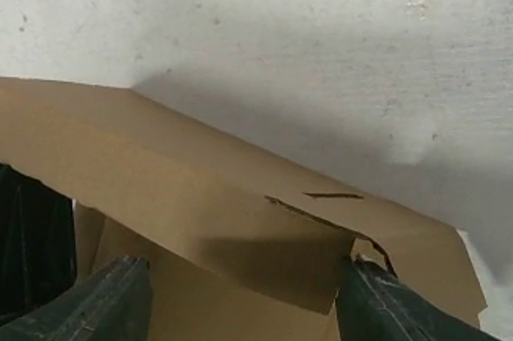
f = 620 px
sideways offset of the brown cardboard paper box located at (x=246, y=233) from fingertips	Right 0.3 cm
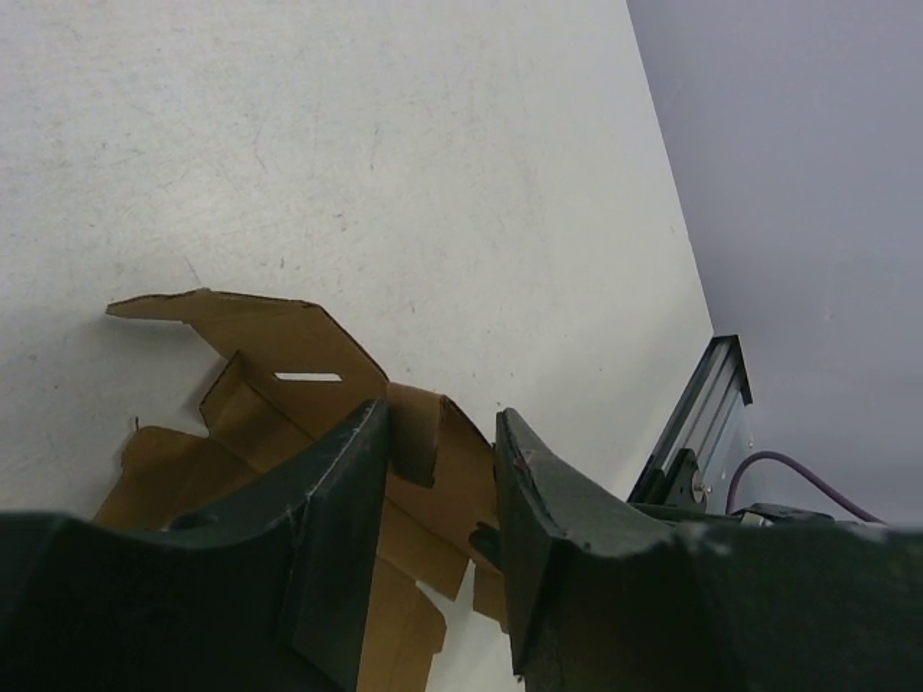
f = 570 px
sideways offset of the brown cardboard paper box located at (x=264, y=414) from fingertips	Left 6.7 cm
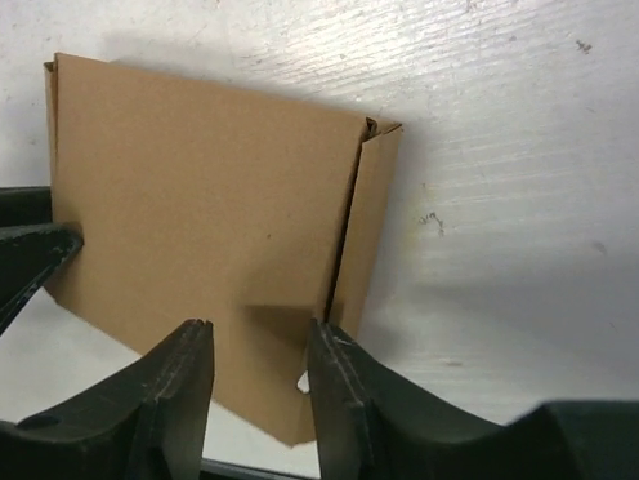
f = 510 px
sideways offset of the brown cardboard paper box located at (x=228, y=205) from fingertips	Left 0.7 cm
